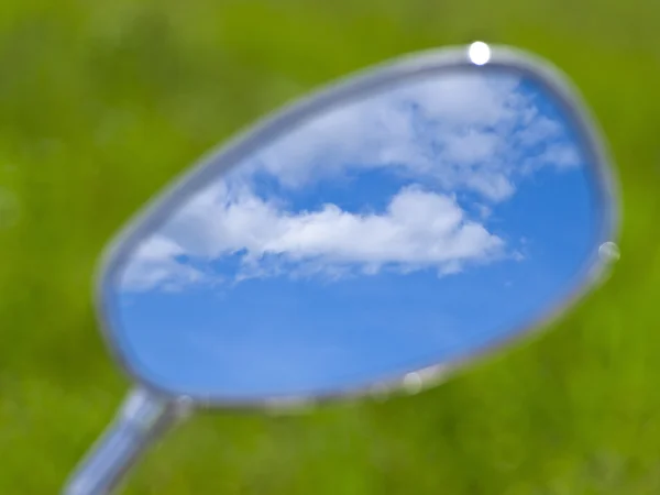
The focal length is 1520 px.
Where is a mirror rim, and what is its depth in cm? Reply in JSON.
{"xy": [337, 98], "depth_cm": 43.2}
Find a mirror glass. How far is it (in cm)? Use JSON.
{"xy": [364, 243], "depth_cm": 39.7}
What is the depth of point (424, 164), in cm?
42.5
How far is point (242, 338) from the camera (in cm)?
39.0
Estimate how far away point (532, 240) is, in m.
0.404
